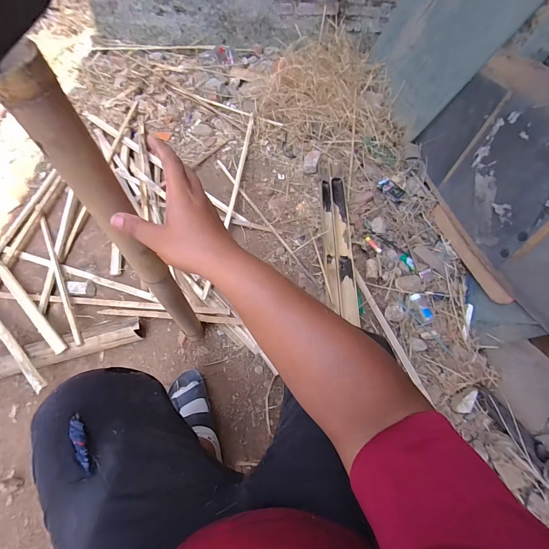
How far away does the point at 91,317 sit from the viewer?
919 millimetres

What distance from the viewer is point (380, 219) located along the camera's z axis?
109.9 cm

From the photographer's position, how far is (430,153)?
1212 mm

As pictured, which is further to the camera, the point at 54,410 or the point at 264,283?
the point at 54,410

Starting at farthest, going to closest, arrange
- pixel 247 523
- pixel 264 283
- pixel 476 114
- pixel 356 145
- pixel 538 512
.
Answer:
pixel 356 145 → pixel 476 114 → pixel 538 512 → pixel 247 523 → pixel 264 283

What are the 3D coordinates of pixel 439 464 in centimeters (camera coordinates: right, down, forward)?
(12.3, 14.2, 22.1)

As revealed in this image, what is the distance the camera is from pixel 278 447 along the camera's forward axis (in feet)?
1.404

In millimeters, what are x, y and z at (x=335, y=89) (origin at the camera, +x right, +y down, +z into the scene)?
(287, -868, 1385)

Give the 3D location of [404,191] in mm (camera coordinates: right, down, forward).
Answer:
(512, -329, 1161)

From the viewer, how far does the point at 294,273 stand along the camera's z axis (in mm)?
1025

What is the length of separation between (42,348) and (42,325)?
0.064 m

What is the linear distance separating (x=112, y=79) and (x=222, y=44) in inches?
26.17

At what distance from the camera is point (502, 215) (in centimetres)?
84.0

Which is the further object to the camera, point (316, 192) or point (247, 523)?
point (316, 192)

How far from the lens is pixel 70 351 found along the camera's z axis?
0.794 m

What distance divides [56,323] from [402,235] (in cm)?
115.9

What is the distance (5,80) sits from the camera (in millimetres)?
220

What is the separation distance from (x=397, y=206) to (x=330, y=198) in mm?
265

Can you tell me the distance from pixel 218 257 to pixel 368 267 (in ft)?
2.787

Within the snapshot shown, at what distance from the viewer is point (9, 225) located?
1070mm

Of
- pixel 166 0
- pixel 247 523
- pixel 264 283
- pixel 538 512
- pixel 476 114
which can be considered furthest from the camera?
pixel 166 0

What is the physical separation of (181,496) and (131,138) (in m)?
1.372

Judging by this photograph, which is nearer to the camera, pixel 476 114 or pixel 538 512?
pixel 538 512
